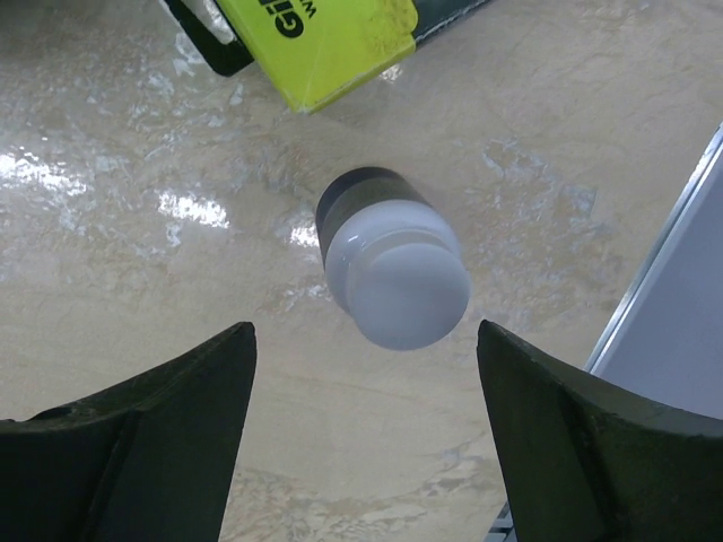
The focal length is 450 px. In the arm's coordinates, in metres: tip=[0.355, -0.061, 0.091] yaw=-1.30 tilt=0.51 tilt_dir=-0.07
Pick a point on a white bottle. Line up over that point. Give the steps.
White bottle: pixel (398, 277)
Going straight down, the gripper lands at: (366, 331)
Error right in the image: about 0.009 m
Error up in the image: about 0.021 m
Image right, in the arm's axes = (cos(yaw), sin(yaw)) = (cos(-1.30), sin(-1.30)) = (0.267, -0.964)
Image up, in the arm's axes = (-sin(yaw), cos(yaw)) = (0.964, 0.267)
Move = error right * image right + error up * image up = 0.009 * (0.267, -0.964) + 0.021 * (0.964, 0.267) = (0.023, -0.003) m
New position = tip + move = (0.355, -0.061) + (0.023, -0.003) = (0.378, -0.064) m
Distance to move = sqrt(0.023^2 + (-0.003)^2) = 0.023 m
Already lined up (within 0.02 m)? 0.023 >= 0.02, so no
